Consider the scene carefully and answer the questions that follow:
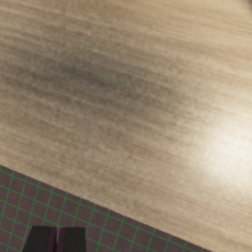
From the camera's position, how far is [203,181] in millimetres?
310

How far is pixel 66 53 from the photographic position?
0.324 metres

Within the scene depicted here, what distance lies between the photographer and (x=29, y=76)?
0.334m

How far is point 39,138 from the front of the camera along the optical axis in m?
0.339

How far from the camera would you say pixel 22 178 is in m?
1.192

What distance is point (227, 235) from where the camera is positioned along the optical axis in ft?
1.020

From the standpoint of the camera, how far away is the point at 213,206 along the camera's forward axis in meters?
0.311

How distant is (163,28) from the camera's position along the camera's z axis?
304mm

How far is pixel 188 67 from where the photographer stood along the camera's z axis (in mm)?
303
